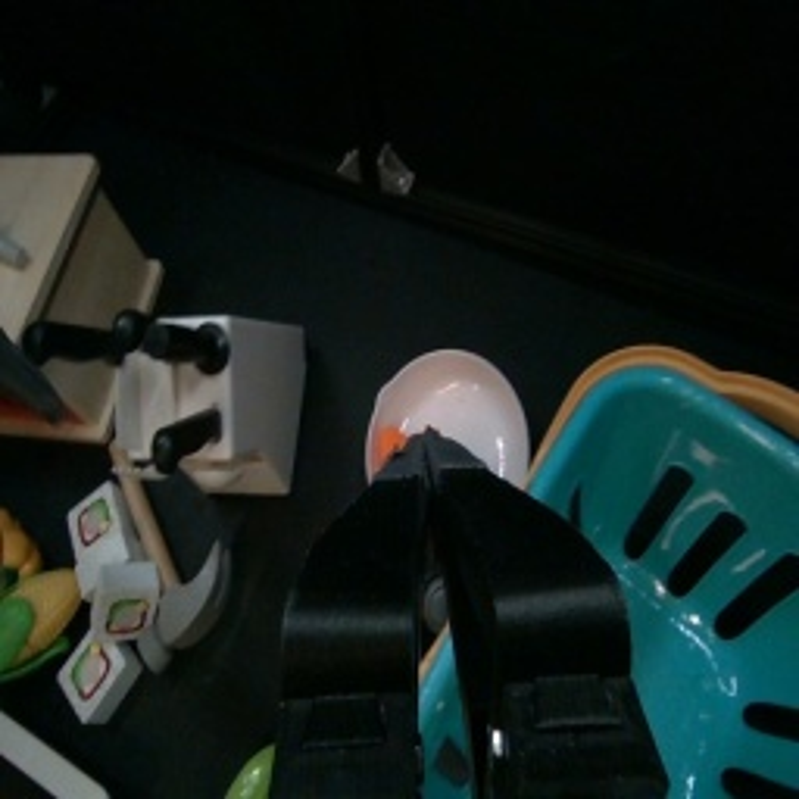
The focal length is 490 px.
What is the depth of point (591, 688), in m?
0.071
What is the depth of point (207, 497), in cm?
39.9
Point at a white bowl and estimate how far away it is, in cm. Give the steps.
Location: (444, 410)
Edges: (373, 415), (526, 418)
Apparent span = √((526 - 373)² + (418 - 415)²) = 153 px
Actual span ≈ 11.2 cm
Distance = focal length · actual span / apparent span = 490 · 11.2 / 153 = 35.9 cm
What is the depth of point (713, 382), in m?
0.249
